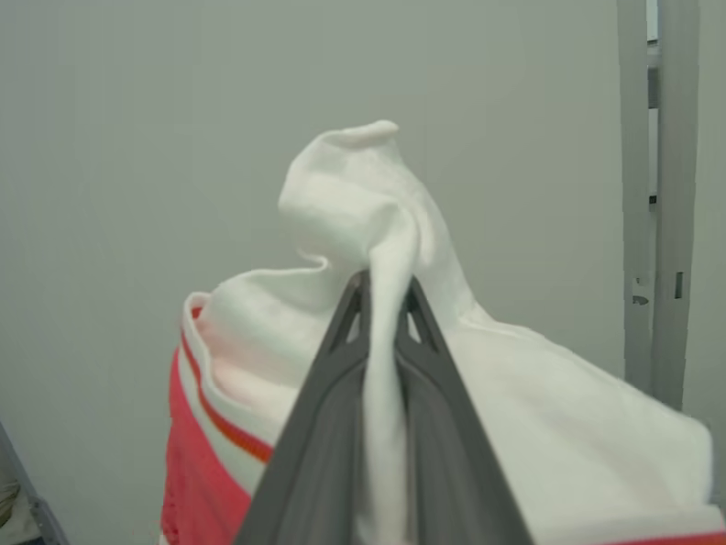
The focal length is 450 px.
<question>In three-dimensional space, how far apart are the plain grey wall at (148, 131) and the metal post at (678, 177) in inches? Say it as you would aloud.</question>
<answer>twenty-four inches</answer>
<question>Which object, the spot at (577, 120) or the spot at (1, 483), has more distance to the camera?</question>
<answer>the spot at (1, 483)</answer>
<question>Please tell me the depth of the metal post at (678, 177) as seen from the camera. Report lengths in inches. Say it as you would aloud.</question>
<answer>nineteen inches</answer>
